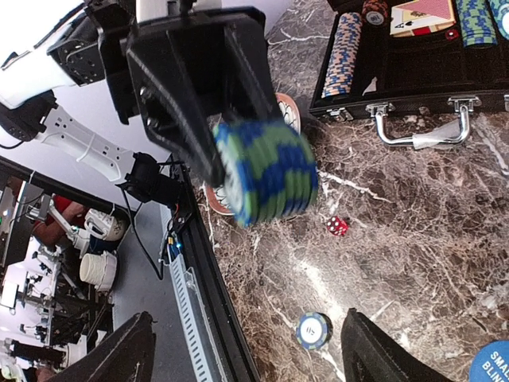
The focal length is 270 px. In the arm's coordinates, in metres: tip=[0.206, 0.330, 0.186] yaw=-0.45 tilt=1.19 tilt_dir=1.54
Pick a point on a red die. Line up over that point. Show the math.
Red die: pixel (336, 226)
Going straight down, the gripper lands at: (392, 325)
Error right in the picture: about -0.036 m
Error up in the picture: about 0.108 m
Picture right, in the arm's axes = (cos(yaw), sin(yaw)) = (cos(-0.45), sin(-0.45)) = (0.900, -0.435)
Picture up, in the arm's axes = (-sin(yaw), cos(yaw)) = (0.435, 0.900)
Move = error right * picture right + error up * picture up = -0.036 * (0.900, -0.435) + 0.108 * (0.435, 0.900) = (0.015, 0.113) m
New position = tip + move = (0.206, 0.330) + (0.015, 0.113) = (0.221, 0.443) m
Distance to move = sqrt(0.015^2 + 0.113^2) = 0.114 m
Lined up already (within 0.02 m)? 0.114 >= 0.02, so no
